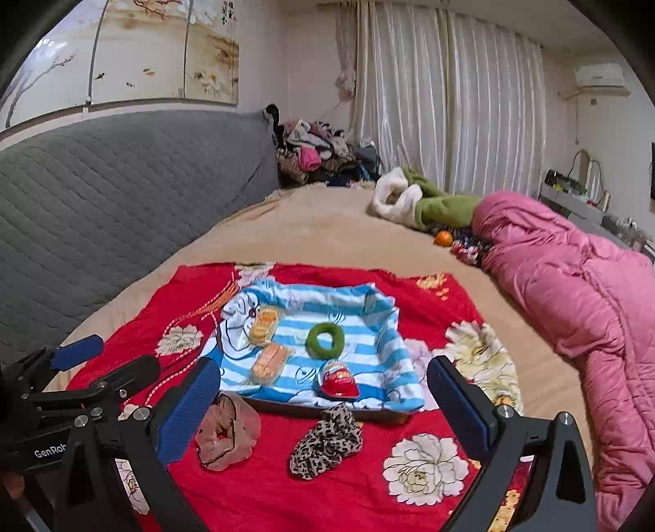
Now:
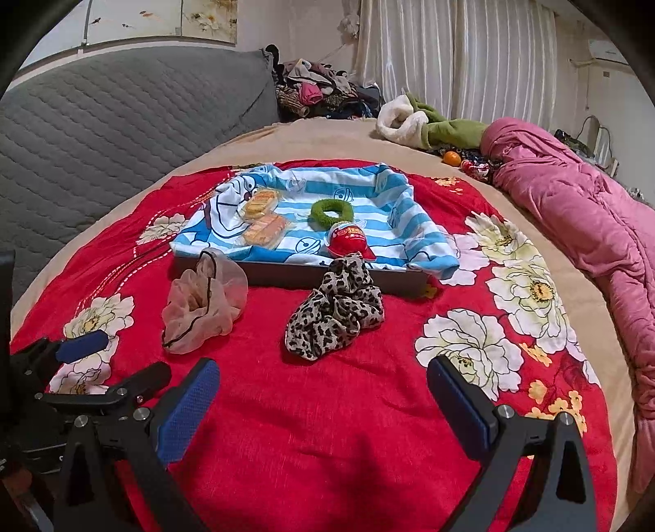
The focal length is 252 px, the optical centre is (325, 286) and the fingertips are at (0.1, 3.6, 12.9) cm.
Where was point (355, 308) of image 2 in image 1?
[338, 447]
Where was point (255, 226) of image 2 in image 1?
[261, 359]
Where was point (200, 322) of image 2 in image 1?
[229, 454]
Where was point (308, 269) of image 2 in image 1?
[305, 409]
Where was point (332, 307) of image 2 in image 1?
[322, 447]
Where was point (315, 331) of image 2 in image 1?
[310, 463]
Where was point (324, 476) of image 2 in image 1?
out of view
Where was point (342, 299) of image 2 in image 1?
[329, 441]
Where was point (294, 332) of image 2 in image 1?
[296, 463]
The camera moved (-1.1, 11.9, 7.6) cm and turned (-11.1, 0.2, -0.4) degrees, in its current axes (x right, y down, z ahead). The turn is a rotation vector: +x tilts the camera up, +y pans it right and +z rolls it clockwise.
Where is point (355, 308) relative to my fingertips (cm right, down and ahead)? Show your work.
Same point in image 1: (338, 447)
Lens distortion: too large to triangulate
Depth ≈ 20.6 cm
Right of the camera = (x - centre x) × depth / focal length = (355 - 325) × 20.6 / 252 = 2.5 cm
Down from the camera = (y - centre y) × depth / focal length = (308 - 286) × 20.6 / 252 = 1.8 cm
From the fingertips = (right, down, depth) - fingertips = (2.5, 1.8, 20.6) - (0.1, 3.6, 12.9) = (2.4, -1.8, 7.7) cm
Between the fingers? no
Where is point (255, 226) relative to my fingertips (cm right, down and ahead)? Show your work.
Same point in image 1: (261, 359)
Lens distortion: too large to triangulate
Depth ≈ 31.5 cm
Right of the camera ≈ -9.1 cm
Down from the camera ≈ -7.9 cm
From the fingertips = (right, down, depth) - fingertips = (-9.1, -7.9, 31.5) - (0.1, 3.6, 12.9) = (-9.2, -11.5, 18.6) cm
Between the fingers? no
